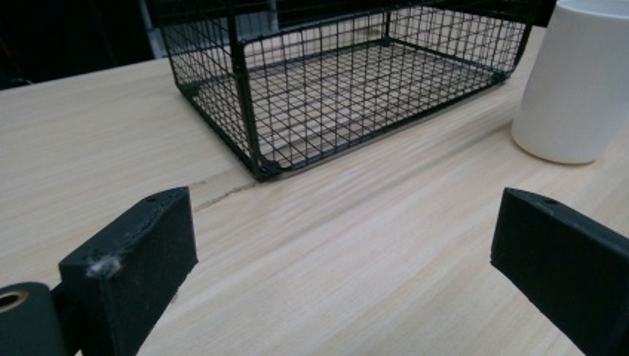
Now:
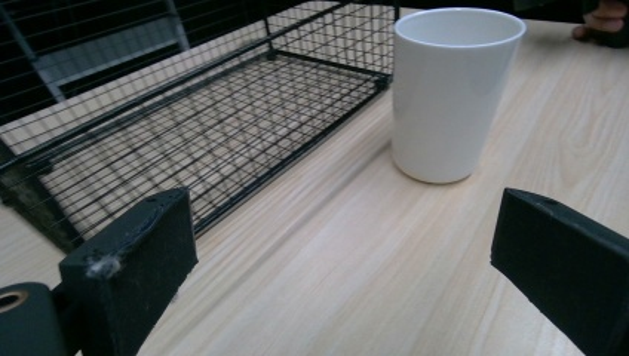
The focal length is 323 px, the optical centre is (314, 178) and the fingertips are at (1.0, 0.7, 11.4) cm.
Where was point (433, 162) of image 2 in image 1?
[559, 143]
